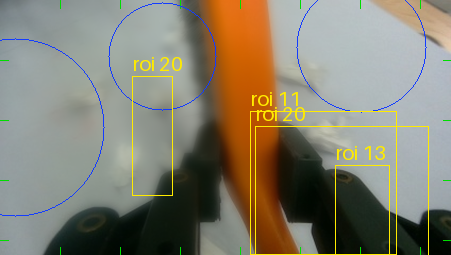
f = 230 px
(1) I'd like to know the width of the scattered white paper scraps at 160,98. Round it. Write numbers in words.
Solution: Three centimetres
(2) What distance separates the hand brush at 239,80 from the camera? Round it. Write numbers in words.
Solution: Eight centimetres
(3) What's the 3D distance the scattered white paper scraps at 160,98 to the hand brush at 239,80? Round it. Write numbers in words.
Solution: Seventeen centimetres
